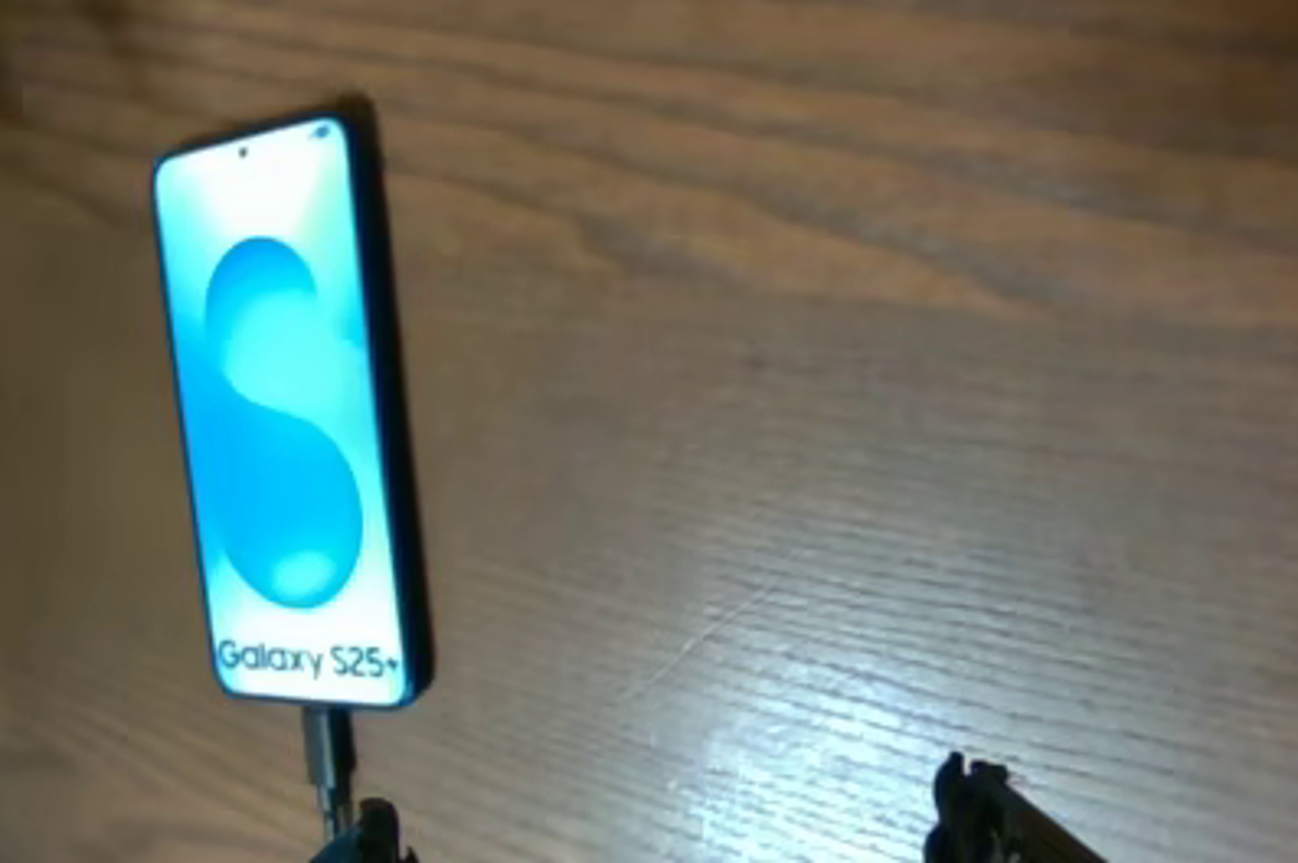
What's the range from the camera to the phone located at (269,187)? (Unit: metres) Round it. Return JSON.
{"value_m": 0.28}
